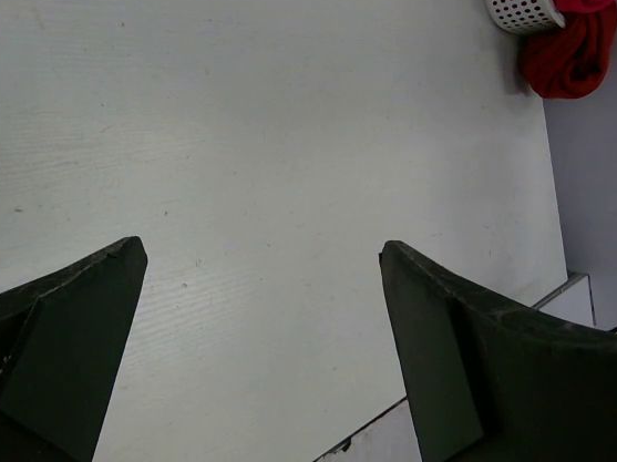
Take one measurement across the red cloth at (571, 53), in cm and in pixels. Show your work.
Real size ≈ 9.3 cm
Edges: (565, 28), (583, 95)
Size in the image = √((583 − 565)² + (95 − 28)²) = 69 px
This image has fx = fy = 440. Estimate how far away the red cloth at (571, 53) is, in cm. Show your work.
Distance from the camera = focal length × real size / size in the image = 440 × 9.3 / 69 = 59.3 cm
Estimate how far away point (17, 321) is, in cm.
8.1
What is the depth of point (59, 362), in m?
0.095
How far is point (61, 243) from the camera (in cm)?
27.6
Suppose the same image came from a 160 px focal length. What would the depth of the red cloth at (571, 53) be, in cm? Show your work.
Distance from the camera = focal length × real size / size in the image = 160 × 9.3 / 69 = 21.6 cm
